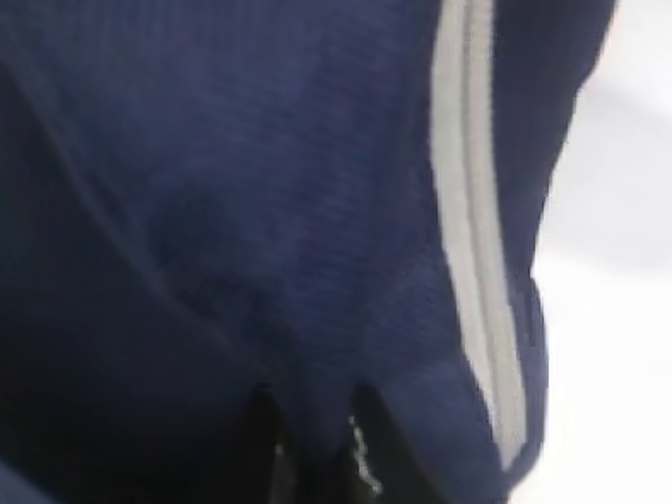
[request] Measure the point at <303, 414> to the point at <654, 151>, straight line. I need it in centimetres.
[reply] Approximately 30.2 cm
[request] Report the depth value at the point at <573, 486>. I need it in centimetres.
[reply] Approximately 26.6 cm
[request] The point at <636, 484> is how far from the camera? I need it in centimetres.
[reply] Approximately 27.1 cm
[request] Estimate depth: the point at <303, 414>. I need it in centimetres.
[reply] Approximately 10.3 cm
